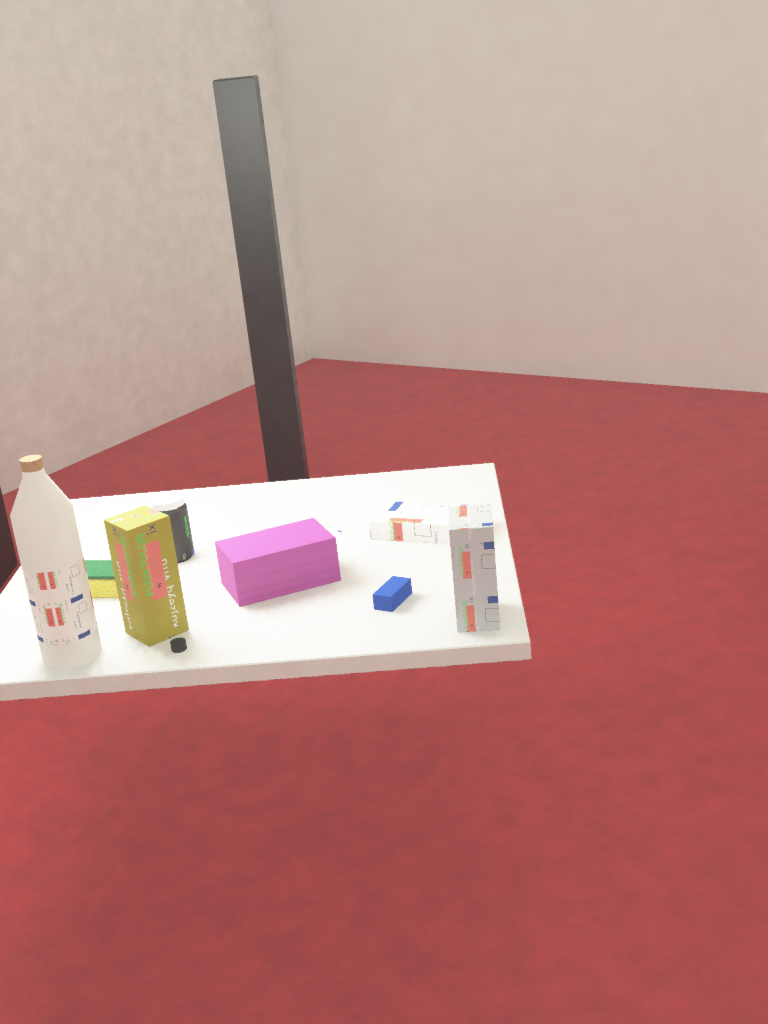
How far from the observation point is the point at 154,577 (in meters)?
1.817

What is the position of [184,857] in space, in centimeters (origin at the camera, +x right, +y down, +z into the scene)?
(-38.2, 66.2, 236.5)

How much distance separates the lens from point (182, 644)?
71.28 inches

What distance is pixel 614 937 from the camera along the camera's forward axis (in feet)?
6.724

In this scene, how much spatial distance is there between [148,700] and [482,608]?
1407mm

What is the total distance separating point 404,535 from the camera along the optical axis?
2.112 meters

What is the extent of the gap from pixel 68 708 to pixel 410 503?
121.1 cm

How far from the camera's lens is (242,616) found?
6.253 ft

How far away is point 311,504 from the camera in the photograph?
2.328m

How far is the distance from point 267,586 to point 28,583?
37.2cm

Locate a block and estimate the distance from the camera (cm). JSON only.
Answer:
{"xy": [392, 593], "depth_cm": 187.0}

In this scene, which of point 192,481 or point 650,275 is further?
point 650,275

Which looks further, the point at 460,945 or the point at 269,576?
the point at 460,945

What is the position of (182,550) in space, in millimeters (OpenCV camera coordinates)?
(-345, 66, 2116)

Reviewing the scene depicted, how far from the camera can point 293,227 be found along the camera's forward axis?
5.629 m

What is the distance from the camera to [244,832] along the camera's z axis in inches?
95.29

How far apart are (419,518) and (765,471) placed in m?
2.168

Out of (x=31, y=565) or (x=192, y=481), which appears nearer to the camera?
(x=31, y=565)
